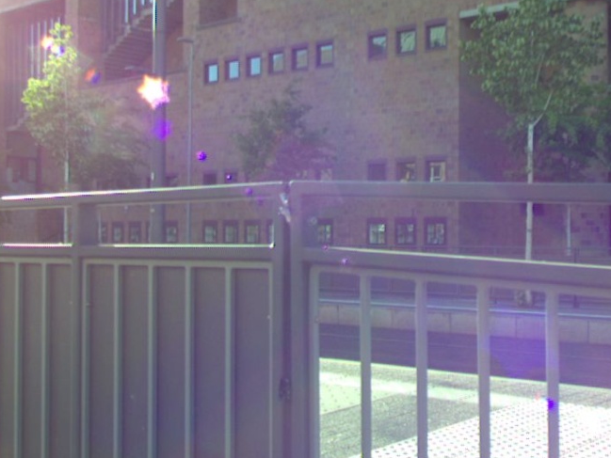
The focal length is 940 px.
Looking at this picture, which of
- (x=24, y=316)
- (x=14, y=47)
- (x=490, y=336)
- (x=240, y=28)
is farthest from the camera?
(x=14, y=47)

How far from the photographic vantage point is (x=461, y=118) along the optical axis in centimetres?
3069

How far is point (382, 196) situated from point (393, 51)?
482cm

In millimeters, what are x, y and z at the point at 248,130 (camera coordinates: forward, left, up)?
(36655, 2270, 3763)

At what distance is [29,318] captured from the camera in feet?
53.1

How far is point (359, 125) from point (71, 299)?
54.0 ft

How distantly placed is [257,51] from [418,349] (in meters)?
26.3

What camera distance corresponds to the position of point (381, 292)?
17.3 meters

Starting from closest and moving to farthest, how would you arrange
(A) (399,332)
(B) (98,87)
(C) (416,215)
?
(A) (399,332) → (C) (416,215) → (B) (98,87)

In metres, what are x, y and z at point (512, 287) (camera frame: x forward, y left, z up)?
(15.69, -3.44, -0.95)

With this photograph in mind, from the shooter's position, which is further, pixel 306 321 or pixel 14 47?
pixel 14 47

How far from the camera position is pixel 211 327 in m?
14.8

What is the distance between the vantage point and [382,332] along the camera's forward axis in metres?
13.6

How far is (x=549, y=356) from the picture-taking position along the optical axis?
36.2 feet

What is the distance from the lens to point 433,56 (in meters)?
31.1

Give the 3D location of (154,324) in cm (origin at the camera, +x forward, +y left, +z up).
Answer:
(1490, 240, -149)

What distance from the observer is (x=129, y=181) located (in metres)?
2.12

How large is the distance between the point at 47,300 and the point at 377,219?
51.0 ft

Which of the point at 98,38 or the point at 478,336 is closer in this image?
the point at 478,336

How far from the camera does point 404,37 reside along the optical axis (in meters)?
33.0

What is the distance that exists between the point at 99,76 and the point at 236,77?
847 centimetres

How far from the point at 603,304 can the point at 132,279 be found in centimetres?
1120

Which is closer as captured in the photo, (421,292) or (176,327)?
(176,327)
